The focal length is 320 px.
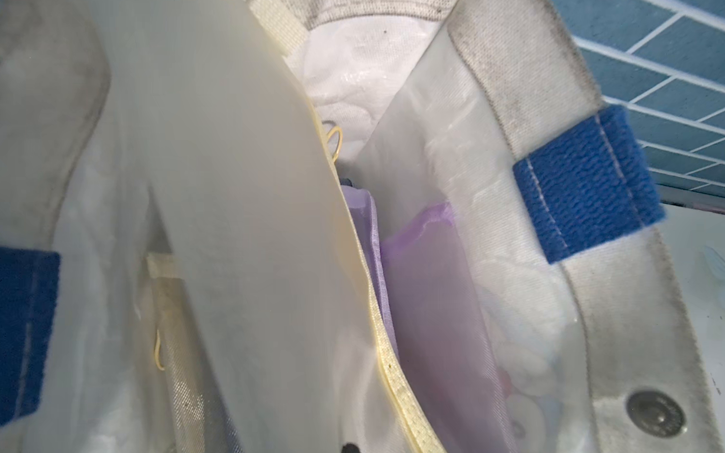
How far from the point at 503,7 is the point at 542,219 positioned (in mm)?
69

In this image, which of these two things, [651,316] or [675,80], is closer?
[651,316]

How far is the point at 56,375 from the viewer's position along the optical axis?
0.085 meters

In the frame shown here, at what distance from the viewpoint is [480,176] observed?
14.3 cm

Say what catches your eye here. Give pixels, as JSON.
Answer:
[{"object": "purple pouch", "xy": [429, 306]}]

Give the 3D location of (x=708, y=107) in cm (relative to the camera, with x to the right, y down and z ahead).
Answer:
(31.6, -10.0, 32.8)

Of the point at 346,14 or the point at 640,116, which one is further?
the point at 640,116

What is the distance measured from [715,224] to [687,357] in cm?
56.6

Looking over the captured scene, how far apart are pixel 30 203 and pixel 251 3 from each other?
3.69 inches

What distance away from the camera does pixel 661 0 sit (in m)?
0.239

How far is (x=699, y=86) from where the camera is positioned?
30.5cm

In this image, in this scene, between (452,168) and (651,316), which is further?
(452,168)

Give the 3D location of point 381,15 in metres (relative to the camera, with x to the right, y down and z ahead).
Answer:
(0.007, -0.076, 0.133)

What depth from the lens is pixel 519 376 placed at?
14.5cm

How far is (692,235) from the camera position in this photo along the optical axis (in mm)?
476

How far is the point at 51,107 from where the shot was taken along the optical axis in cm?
7.3

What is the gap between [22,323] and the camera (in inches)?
2.90

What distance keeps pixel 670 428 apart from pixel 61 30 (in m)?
0.192
